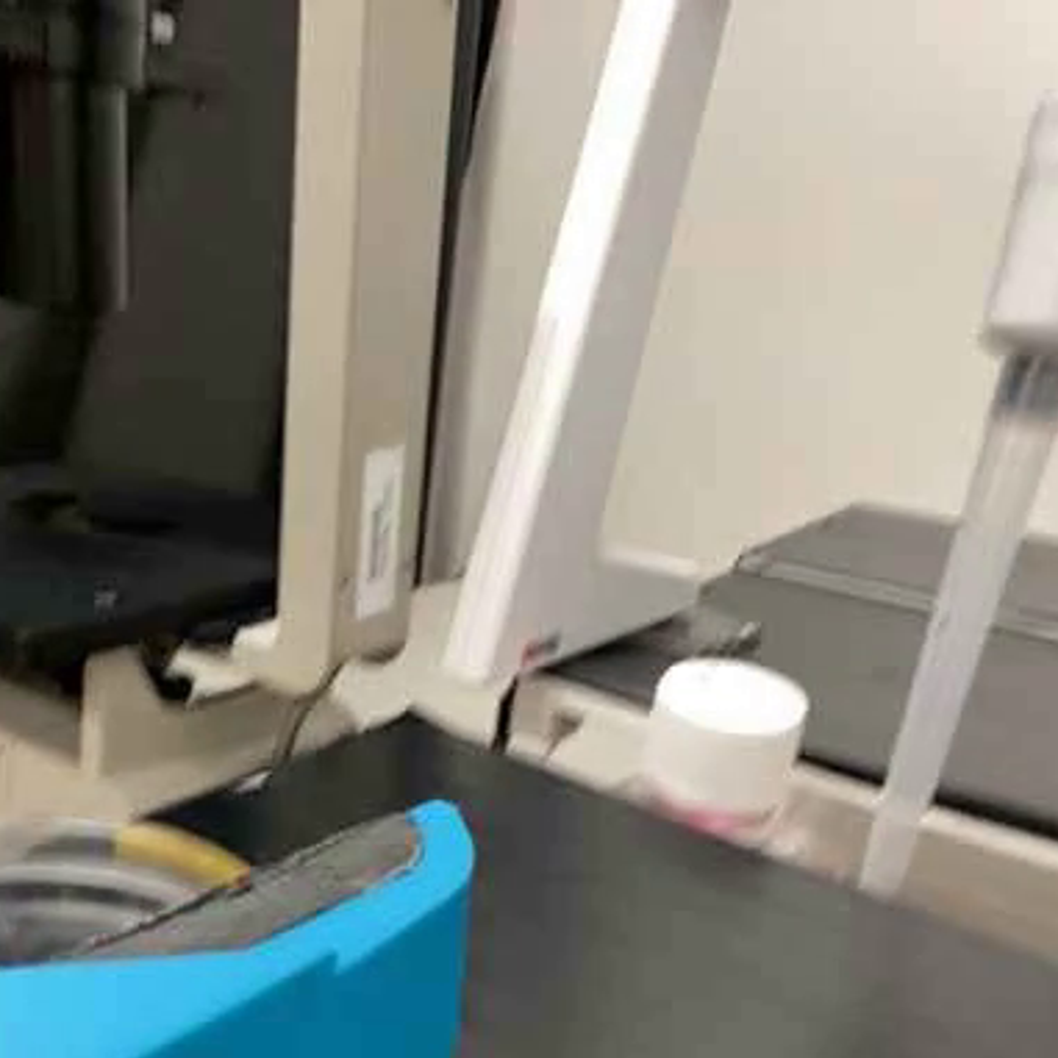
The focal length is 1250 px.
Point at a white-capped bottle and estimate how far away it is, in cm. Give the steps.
Position in the image: (728, 728)
Opposite edges: (648, 722), (793, 762)
Apparent span = sqrt((793 - 648)^2 + (762 - 722)^2) = 150 px
True span: about 3.9 cm
Depth = focal length * true span / apparent span = 1250 * 3.9 / 150 = 32.5 cm
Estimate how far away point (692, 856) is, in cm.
30.7
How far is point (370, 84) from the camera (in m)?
0.326
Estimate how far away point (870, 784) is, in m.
0.396
